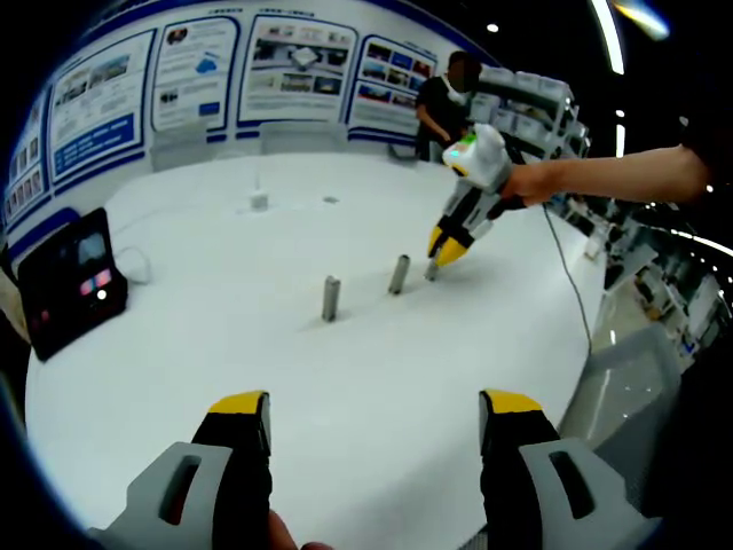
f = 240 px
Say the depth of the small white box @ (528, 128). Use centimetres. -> 168.1
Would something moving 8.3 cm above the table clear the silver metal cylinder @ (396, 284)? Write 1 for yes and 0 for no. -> 1
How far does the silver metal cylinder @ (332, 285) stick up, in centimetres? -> 5.5
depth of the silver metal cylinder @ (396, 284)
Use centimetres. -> 31.1
